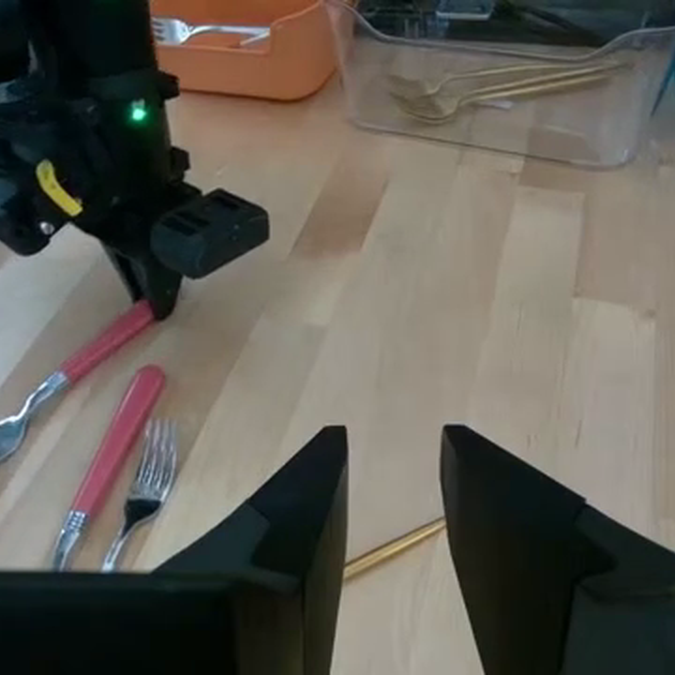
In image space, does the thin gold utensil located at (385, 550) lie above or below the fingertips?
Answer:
below
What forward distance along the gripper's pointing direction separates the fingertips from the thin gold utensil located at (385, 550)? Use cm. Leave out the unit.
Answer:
14.2
